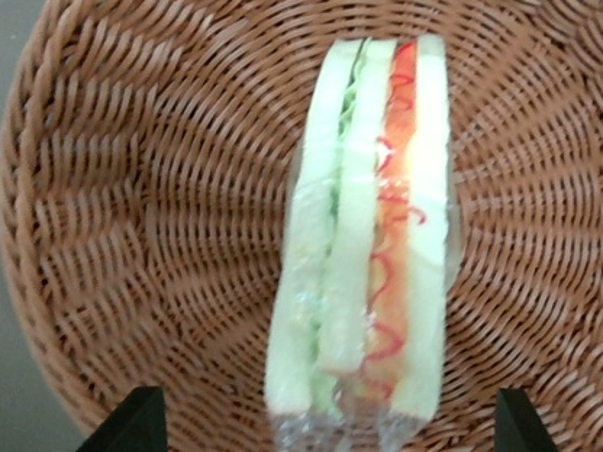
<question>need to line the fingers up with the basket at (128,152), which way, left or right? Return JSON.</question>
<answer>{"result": "left"}</answer>
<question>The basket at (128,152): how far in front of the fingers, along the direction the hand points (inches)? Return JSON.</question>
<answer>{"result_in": 3.9}</answer>
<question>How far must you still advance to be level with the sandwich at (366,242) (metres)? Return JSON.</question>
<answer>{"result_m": 0.012}</answer>
